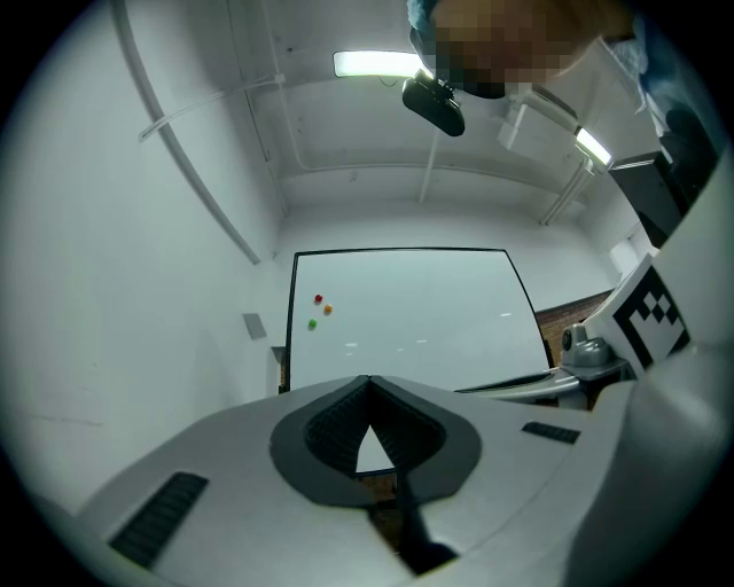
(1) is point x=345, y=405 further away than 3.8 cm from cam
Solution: Yes.
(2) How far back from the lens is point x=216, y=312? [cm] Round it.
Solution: 86 cm.
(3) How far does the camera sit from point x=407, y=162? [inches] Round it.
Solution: 64 in.
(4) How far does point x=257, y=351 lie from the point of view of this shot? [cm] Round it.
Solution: 116 cm.
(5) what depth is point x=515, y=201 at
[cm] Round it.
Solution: 200 cm.
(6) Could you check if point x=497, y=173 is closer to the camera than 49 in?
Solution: No.
